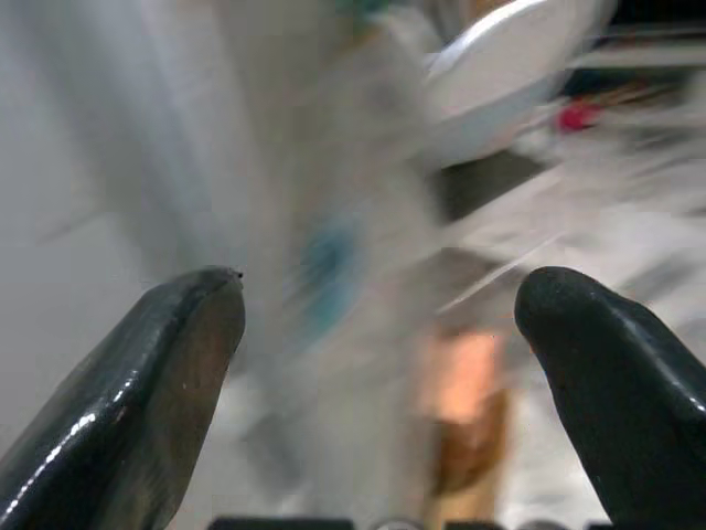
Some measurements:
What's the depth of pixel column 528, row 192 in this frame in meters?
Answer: approximately 0.934 metres
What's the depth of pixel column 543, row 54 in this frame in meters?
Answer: approximately 0.807 metres
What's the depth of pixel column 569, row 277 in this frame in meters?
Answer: approximately 0.092 metres
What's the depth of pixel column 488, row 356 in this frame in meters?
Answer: approximately 0.847 metres
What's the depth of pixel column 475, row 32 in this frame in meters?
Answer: approximately 0.634 metres
